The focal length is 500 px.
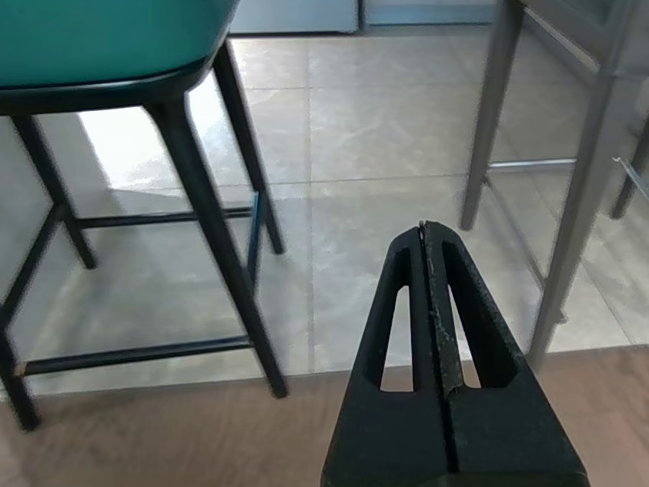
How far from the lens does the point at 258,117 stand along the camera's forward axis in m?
1.681

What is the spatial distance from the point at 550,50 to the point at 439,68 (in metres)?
0.526

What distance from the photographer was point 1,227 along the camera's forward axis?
3.082ft

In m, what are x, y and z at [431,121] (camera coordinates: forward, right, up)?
(1.621, 0.354, 0.403)

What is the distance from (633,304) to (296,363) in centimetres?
70.6

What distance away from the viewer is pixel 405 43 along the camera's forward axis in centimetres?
214.8

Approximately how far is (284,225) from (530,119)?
945 mm

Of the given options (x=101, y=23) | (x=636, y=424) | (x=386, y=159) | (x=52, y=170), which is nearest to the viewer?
(x=101, y=23)

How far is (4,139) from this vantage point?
96.3cm

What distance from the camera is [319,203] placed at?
4.260 feet

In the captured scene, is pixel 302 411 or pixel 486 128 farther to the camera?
pixel 486 128

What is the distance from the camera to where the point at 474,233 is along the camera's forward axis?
117.9 cm

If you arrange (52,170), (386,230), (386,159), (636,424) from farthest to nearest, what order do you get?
(386,159) → (386,230) → (52,170) → (636,424)

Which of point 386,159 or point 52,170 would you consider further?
point 386,159

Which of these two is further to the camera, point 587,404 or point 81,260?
point 81,260

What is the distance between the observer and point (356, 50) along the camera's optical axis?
210.0 centimetres

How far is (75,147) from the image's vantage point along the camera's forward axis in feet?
3.966

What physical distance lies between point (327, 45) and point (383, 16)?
1.160 ft

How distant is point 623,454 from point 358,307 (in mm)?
539

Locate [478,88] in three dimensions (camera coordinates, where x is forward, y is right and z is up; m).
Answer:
(1.791, 0.568, 0.572)

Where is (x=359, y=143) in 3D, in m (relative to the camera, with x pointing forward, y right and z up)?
(1.522, 0.111, 0.304)

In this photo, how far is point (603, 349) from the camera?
892 mm

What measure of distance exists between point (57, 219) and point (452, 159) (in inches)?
39.24
